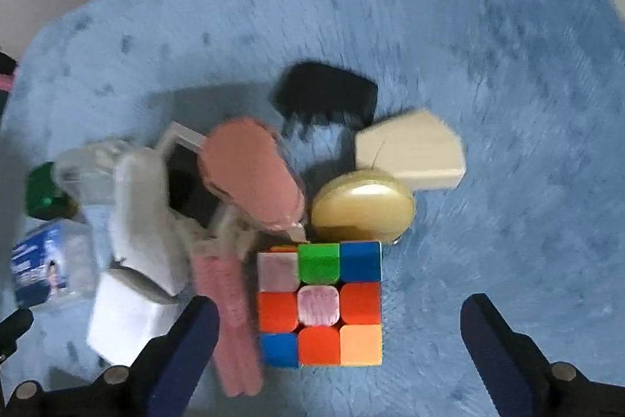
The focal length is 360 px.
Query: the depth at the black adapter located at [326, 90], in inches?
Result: 7.9in
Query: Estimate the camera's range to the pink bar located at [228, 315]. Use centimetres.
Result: 17.1cm
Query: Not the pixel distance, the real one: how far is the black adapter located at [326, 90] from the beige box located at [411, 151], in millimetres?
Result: 61mm
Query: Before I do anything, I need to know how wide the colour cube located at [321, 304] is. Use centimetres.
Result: 5.4cm
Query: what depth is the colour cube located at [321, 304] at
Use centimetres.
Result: 14.7cm
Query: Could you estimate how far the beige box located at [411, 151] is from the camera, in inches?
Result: 7.3in
